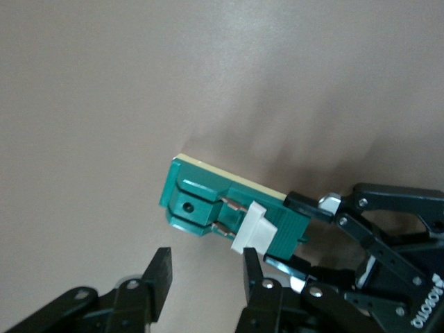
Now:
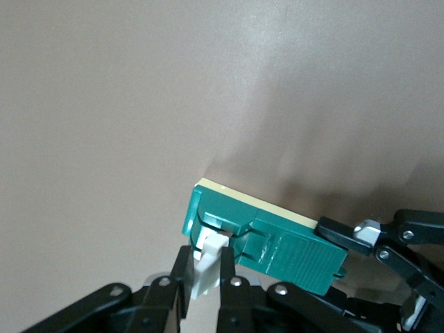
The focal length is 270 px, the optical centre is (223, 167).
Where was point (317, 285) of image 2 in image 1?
[283, 250]
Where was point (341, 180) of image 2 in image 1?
[307, 156]
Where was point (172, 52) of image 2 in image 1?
[154, 32]
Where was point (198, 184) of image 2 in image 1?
[177, 157]
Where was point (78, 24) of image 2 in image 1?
out of view
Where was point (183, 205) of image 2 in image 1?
[160, 181]
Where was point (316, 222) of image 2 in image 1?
[285, 195]
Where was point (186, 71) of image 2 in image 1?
[168, 50]
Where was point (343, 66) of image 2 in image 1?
[309, 52]
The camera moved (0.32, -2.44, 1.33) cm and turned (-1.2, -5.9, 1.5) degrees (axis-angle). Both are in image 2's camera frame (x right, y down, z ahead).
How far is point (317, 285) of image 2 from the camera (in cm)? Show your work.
In image 1: (283, 250)
Lens distortion: small
Without the rotation = (283, 250) rotated by (1.2, 5.9, -1.5) degrees = (315, 244)
Shift in y = 244 - 285 = -41 px
Pixels from centre = 244 - 167 = 77 px
Depth = (focal length * move down - pixels from centre * move ahead) / shift = (270 * (-2.44) - 77 * 1.33) / (-41) = (-658.8 - 102.41) / (-41) = -761.21 / (-41) = 18.6 cm
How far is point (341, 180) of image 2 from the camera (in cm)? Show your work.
In image 1: (307, 156)
Lens distortion: small
Without the rotation = (307, 156) rotated by (1.2, 5.9, -1.5) degrees = (338, 147)
Shift in y = 147 - 180 = -33 px
Pixels from centre = 147 - 167 = -20 px
Depth = (focal length * move down - pixels from centre * move ahead) / shift = (270 * (-2.44) - (-20) * 1.33) / (-33) = (-658.8 - (-26.6)) / (-33) = -632.2 / (-33) = 19.2 cm
